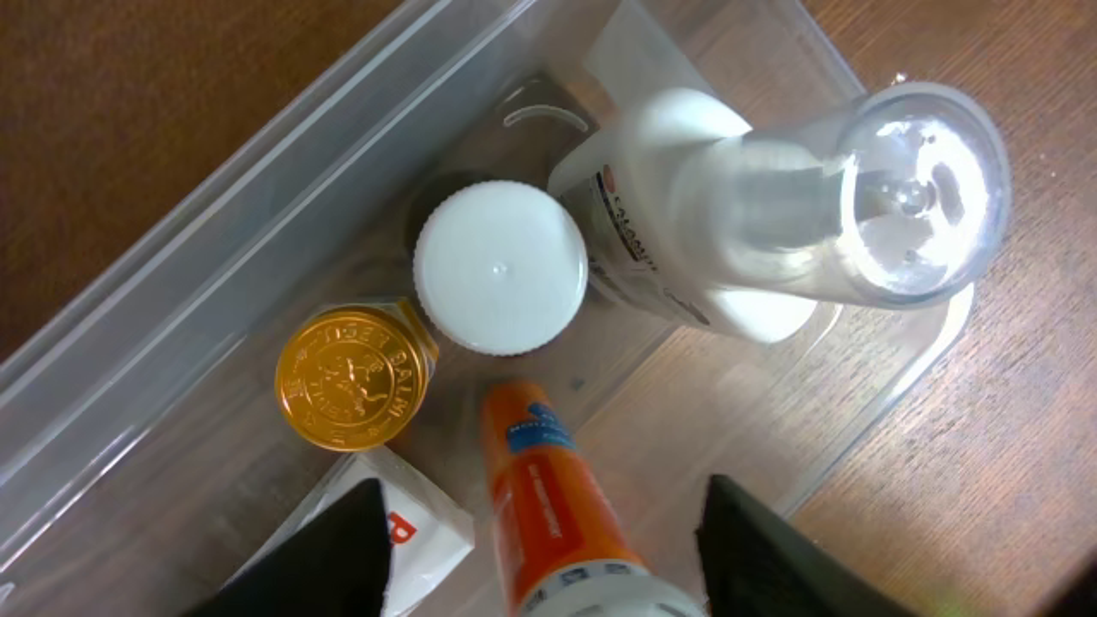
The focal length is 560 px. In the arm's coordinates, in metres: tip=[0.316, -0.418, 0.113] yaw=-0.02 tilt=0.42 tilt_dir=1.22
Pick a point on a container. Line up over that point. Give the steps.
Container: pixel (161, 470)
Where the gripper would land: (511, 404)
Gap right in the image ≈ -0.122 m
Gap up in the image ≈ -0.030 m
Image right, in the arm's axes = (cos(yaw), sin(yaw)) = (cos(-0.02), sin(-0.02)) = (1.000, -0.020)
Image up, in the arm's axes = (-sin(yaw), cos(yaw)) = (0.020, 1.000)
Move = gap right × image right + gap up × image up = -0.122 × (1.000, -0.020) + (-0.030) × (0.020, 1.000) = (-0.123, -0.028) m
Goal = tip + move = (0.316, -0.418) + (-0.123, -0.028) = (0.193, -0.446) m
Length of the move = √((-0.123)² + (-0.028)²) = 0.126 m
Lined up to begin with (within 0.02 m)? 0.126 ≥ 0.02, so no
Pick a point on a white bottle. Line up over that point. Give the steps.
White bottle: pixel (629, 185)
Where the gripper would land: (511, 404)
Gap right in the image ≈ 0.021 m
Gap up in the image ≈ 0.058 m
Image right, in the arm's axes = (cos(yaw), sin(yaw)) = (cos(-0.02), sin(-0.02)) = (1.000, -0.020)
Image up, in the arm's axes = (-sin(yaw), cos(yaw)) = (0.020, 1.000)
Move = gap right × image right + gap up × image up = 0.021 × (1.000, -0.020) + 0.058 × (0.020, 1.000) = (0.022, 0.058) m
Goal = tip + move = (0.316, -0.418) + (0.022, 0.058) = (0.338, -0.360) m
Length of the move = √(0.022² + 0.058²) = 0.062 m
Lined up to begin with (within 0.02 m)? 0.062 ≥ 0.02, so no
